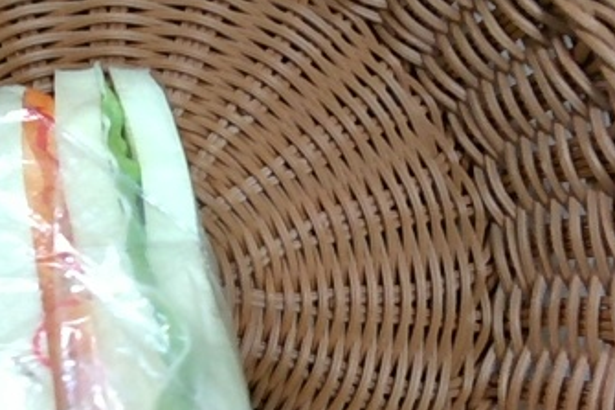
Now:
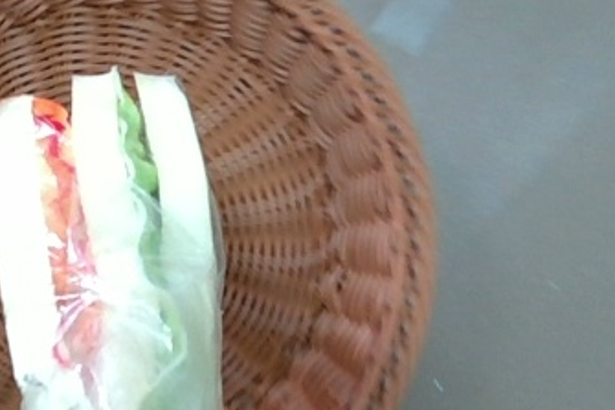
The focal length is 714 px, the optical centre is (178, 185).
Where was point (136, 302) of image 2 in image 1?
moved
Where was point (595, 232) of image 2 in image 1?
out of view
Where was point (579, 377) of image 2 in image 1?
out of view
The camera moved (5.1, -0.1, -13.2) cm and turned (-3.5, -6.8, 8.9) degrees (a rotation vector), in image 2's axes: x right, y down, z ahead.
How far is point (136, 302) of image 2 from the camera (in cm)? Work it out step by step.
In image 1: it moved, so can't triangulate
Depth ≈ 13.6 cm
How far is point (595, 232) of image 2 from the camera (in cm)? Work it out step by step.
In image 1: out of view, so can't triangulate
Depth ≈ 33.1 cm
